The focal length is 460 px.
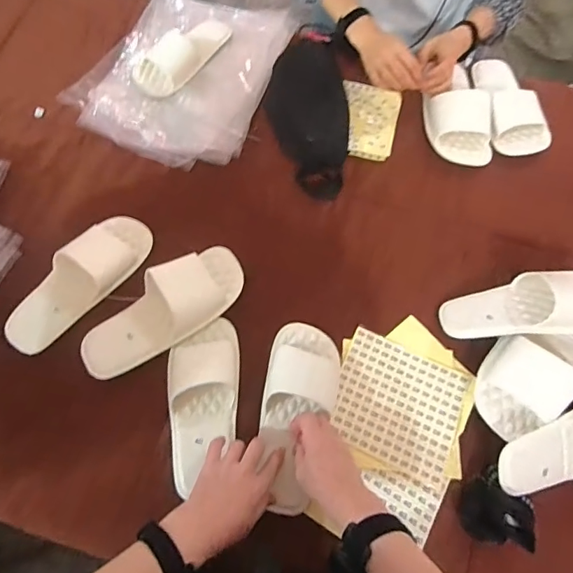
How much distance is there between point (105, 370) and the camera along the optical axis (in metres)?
0.64

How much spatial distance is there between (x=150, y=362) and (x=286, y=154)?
414mm

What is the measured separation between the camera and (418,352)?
0.69 metres

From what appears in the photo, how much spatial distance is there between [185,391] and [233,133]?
1.438 ft

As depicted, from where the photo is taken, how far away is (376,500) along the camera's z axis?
51.9cm

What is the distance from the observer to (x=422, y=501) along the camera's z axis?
2.033 feet

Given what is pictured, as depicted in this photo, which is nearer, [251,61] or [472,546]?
[472,546]

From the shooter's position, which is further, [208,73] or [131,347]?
[208,73]

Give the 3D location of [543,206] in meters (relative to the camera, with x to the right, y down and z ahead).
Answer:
(0.436, -0.139, 0.799)

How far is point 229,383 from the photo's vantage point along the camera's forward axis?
2.110 feet

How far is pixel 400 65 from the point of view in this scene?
789mm

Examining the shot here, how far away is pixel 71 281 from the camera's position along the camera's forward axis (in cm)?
67.9

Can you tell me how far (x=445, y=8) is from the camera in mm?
1015

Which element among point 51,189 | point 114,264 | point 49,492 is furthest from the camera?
point 51,189

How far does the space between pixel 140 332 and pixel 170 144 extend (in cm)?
33.8

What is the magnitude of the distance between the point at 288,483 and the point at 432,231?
0.46 m

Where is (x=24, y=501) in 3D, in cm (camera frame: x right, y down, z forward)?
(-33.2, 27.0, 58.5)

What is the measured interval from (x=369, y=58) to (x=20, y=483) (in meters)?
0.86

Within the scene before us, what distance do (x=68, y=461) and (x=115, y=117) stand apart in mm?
552

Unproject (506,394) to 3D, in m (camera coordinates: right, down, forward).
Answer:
(0.292, 0.142, 0.642)

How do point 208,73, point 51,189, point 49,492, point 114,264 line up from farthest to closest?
point 208,73
point 51,189
point 114,264
point 49,492

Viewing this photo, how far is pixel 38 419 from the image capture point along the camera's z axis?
0.63m

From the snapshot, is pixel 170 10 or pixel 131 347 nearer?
pixel 131 347
